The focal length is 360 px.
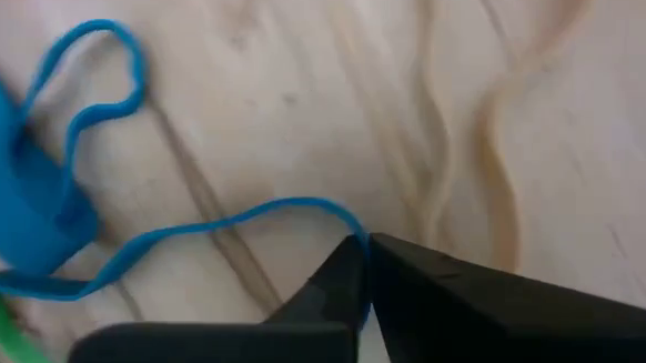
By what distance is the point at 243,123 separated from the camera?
10.9 cm

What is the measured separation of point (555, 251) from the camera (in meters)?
0.102

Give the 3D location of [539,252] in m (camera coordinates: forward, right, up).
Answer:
(0.101, 0.063, -0.021)

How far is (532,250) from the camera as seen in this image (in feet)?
0.335

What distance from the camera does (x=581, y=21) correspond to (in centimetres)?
9.8

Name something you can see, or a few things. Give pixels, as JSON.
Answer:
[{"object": "thin blue band", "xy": [228, 222]}]

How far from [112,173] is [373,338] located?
0.095 m

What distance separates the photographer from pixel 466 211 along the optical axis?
101mm

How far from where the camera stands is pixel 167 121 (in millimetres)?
111

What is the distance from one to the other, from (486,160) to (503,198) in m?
0.012

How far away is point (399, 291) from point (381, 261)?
0.046 feet

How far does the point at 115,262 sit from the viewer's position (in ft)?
0.359

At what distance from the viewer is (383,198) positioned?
105mm

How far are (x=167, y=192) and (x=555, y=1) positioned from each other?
125 mm

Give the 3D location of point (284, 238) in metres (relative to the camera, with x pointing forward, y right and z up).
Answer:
(0.109, -0.012, -0.017)
